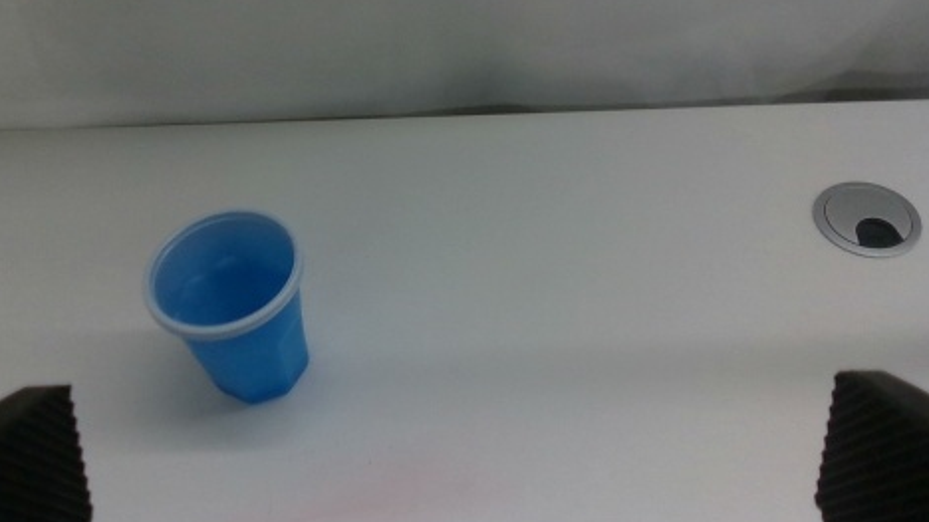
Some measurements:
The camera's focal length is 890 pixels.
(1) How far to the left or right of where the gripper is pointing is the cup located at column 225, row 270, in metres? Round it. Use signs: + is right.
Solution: -0.11
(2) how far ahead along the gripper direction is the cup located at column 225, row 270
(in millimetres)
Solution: 304
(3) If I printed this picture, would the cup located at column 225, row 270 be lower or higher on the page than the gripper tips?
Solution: higher
